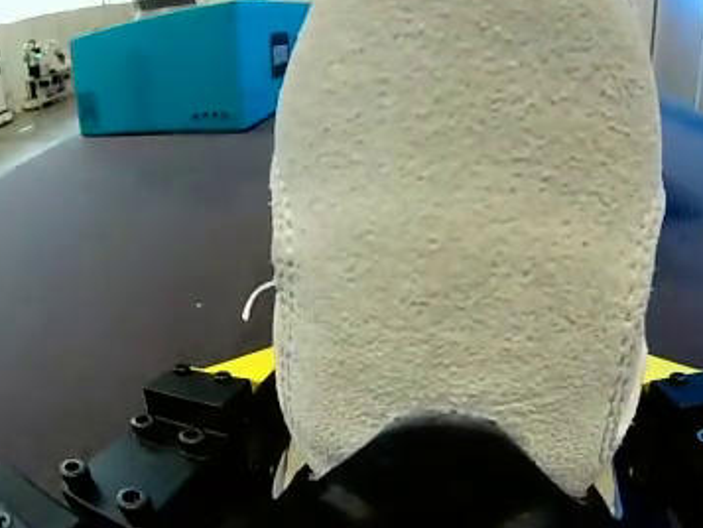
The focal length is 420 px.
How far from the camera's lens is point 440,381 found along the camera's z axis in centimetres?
5.8

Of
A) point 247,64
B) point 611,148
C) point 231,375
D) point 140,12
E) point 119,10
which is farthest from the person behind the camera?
point 119,10

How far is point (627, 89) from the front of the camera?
0.044 meters

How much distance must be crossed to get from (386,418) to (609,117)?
0.055 metres

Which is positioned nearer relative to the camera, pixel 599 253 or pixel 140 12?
pixel 599 253

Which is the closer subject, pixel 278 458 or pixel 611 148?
pixel 611 148

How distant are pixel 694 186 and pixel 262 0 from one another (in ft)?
1.555

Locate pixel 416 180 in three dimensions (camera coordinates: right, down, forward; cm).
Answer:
(0.8, -1.1, 5.4)

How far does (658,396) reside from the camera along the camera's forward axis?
61mm

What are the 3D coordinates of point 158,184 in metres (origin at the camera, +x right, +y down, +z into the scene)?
(-0.163, -0.057, 0.316)

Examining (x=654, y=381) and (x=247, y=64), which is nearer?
(x=654, y=381)

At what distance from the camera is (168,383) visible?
78 millimetres

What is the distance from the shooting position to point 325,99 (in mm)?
55

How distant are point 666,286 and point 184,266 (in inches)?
9.63

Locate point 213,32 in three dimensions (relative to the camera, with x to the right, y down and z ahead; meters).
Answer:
(-0.158, -0.228, 0.372)

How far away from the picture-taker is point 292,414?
7.2cm

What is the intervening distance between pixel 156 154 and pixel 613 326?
431mm

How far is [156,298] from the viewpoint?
190 mm

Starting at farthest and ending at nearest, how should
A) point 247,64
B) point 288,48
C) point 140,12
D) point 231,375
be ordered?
point 140,12
point 288,48
point 247,64
point 231,375

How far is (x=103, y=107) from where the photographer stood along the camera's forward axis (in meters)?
0.461

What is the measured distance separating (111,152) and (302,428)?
1.501 ft

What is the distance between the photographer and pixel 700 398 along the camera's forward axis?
0.175 ft
